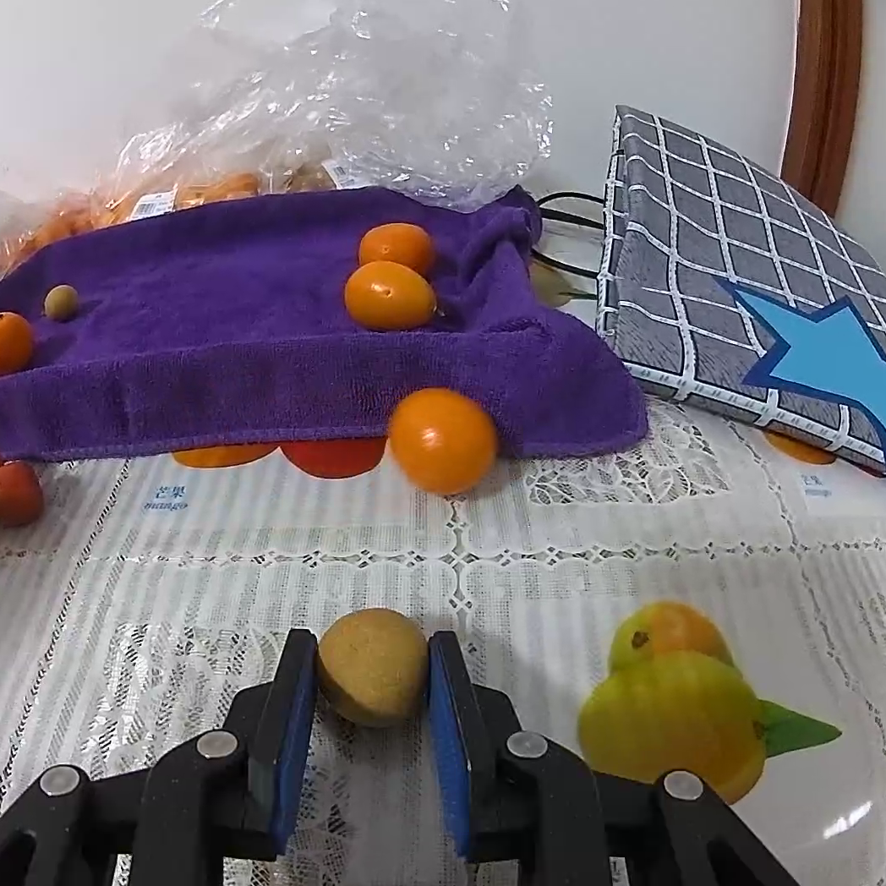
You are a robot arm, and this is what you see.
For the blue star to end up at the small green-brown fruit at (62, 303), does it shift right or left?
left
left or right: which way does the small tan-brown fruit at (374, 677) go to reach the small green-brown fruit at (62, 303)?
left
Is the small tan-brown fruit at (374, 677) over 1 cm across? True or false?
true
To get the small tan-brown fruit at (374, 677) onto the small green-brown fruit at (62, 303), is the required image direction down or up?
up
